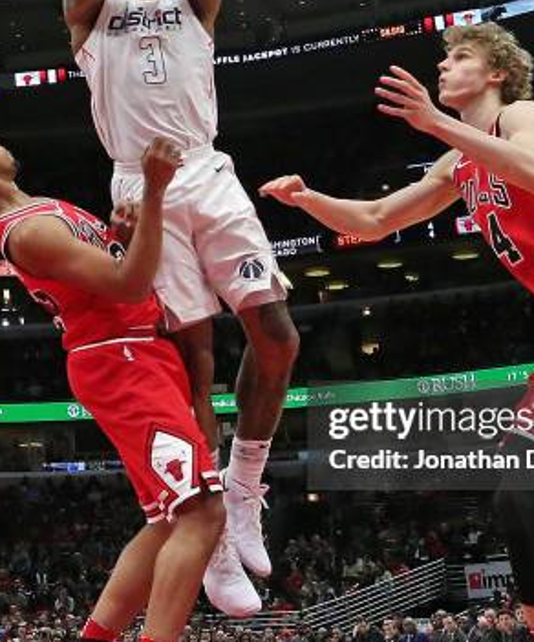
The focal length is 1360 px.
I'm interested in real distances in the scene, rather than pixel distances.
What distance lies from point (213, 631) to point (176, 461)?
68.9 ft

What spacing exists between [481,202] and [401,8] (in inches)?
1270

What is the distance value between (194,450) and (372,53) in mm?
31952

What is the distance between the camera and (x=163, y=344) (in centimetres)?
521

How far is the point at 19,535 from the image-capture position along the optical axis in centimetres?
3643

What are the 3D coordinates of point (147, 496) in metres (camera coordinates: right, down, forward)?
(-0.44, 0.64, 5.01)

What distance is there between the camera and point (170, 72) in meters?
5.54

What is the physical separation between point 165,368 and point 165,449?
373 mm

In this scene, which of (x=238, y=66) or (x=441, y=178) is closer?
(x=441, y=178)

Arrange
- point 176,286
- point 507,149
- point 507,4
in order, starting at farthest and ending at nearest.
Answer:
1. point 507,4
2. point 176,286
3. point 507,149

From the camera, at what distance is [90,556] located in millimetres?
33499

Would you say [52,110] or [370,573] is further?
[52,110]

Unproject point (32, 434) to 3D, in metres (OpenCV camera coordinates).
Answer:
(-7.23, 3.48, 42.15)

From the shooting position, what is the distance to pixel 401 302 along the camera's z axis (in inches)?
1480

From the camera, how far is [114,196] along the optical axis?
559 centimetres

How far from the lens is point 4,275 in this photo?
129 feet

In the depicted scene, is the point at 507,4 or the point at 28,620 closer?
the point at 28,620

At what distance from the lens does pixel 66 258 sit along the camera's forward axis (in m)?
4.93

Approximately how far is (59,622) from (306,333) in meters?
14.6

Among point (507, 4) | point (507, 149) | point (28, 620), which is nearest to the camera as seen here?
point (507, 149)

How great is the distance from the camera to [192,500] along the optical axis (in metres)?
4.90

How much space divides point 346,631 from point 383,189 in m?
14.2

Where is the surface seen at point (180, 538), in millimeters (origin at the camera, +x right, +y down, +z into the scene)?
(-308, 773, 4881)
